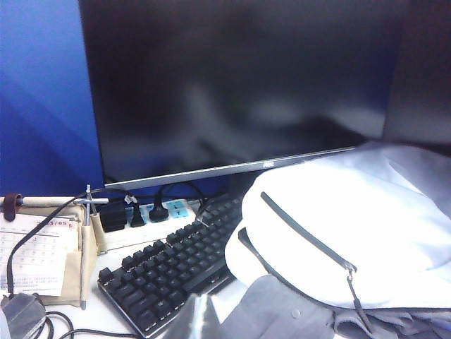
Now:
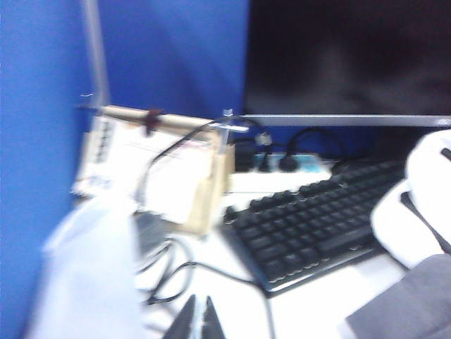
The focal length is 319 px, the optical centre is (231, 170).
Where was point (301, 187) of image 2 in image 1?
[168, 235]
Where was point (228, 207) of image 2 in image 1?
[102, 271]
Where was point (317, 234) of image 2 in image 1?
[182, 276]
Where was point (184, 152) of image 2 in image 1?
[51, 228]
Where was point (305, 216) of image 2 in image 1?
[172, 262]
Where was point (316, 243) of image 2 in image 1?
[181, 285]
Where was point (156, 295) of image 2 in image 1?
out of view
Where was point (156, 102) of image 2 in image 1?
[18, 174]
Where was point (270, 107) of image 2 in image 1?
[130, 174]
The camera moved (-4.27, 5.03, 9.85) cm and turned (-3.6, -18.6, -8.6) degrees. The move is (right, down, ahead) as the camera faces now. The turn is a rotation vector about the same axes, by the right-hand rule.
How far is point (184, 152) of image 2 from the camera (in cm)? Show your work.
Match in image 1: (51, 228)
Lens distortion: small
With the camera's turn undone = (51, 228) rotated by (3.6, 18.6, 8.6) degrees = (166, 185)
Shift in y = 185 - 152 = 33 px
Pixels from centre = 185 - 170 = 15 px
Depth = (focal length * move down - pixels from centre * move ahead) / shift = (319 * 5.03 - 15 * 9.85) / 33 = (1604.57 - 147.75) / 33 = 1456.82 / 33 = 44.1 cm
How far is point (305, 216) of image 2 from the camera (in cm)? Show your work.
Match in image 1: (172, 262)
Lens distortion: small
With the camera's turn undone = (172, 262) rotated by (3.6, 18.6, 8.6) degrees = (265, 238)
Shift in x = 265 - 305 = -40 px
Pixels from centre = 265 - 231 = 34 px
Depth = (focal length * move right - pixels from centre * move ahead) / shift = (319 * (-4.27) - 34 * 9.85) / (-40) = (-1362.13 - 334.9) / (-40) = -1697.03 / (-40) = 42.4 cm
